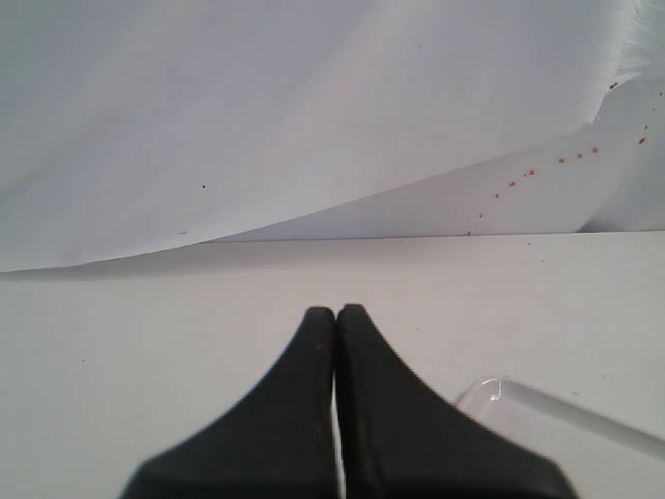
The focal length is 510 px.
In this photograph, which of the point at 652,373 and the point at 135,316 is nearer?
the point at 652,373

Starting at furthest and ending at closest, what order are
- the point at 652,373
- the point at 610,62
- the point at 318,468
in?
the point at 610,62 → the point at 652,373 → the point at 318,468

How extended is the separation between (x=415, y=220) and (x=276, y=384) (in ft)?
2.082

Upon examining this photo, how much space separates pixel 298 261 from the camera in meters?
0.654

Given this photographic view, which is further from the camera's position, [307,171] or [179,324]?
[307,171]

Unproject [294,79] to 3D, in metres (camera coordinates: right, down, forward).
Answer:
(-0.039, -0.157, 0.550)

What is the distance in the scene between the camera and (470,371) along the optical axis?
0.450 m

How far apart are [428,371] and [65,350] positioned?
33.4cm

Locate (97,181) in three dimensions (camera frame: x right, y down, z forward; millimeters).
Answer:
(-269, -52, 593)

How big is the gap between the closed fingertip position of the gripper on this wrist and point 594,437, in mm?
348

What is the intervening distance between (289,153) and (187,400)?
288 millimetres

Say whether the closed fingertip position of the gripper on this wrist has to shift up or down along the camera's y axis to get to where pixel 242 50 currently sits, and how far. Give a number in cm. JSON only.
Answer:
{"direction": "up", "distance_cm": 21.5}

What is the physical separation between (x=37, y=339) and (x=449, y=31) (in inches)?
20.29

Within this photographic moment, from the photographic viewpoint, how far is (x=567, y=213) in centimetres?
70.7

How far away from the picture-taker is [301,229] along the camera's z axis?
69.9cm

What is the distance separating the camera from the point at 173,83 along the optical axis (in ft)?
1.798

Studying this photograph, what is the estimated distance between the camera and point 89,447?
373 mm

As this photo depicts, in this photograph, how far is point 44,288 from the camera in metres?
0.590

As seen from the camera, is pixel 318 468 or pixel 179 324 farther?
pixel 179 324

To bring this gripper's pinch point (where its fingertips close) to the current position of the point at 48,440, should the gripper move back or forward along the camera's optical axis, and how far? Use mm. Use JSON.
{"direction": "forward", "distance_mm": 260}

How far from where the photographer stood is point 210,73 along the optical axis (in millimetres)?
545

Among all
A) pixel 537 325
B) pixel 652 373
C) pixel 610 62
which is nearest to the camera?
pixel 652 373

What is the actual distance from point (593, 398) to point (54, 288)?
559 mm

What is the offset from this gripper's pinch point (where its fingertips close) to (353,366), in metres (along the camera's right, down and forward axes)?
(0.002, -0.008, -0.032)

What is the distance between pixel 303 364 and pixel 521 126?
565 mm

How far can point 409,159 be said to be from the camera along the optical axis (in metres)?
0.597

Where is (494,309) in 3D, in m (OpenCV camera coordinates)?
(0.174, 0.088, 0.546)
